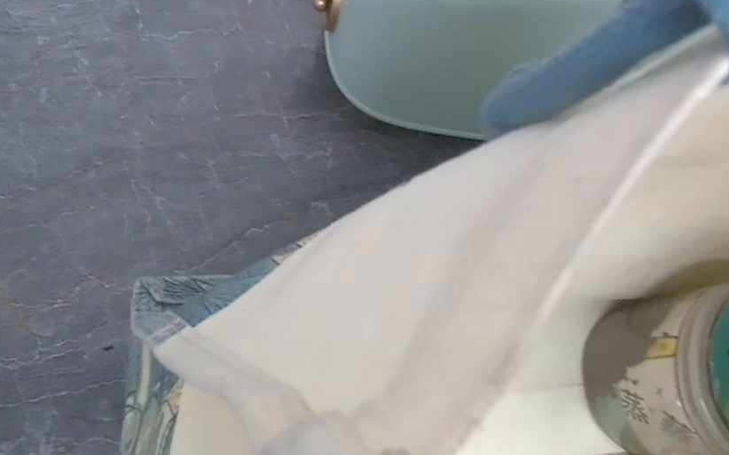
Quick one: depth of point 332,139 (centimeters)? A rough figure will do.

Roughly 38 cm from the viewpoint.

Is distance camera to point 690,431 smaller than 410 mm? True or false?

true

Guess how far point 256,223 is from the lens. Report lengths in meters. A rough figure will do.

I'd estimate 0.34 m.

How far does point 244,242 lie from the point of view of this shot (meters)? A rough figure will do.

It's 0.33 m away.

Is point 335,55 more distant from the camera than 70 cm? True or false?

false

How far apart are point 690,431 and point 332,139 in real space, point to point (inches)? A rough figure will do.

Roughly 10 in in a straight line.

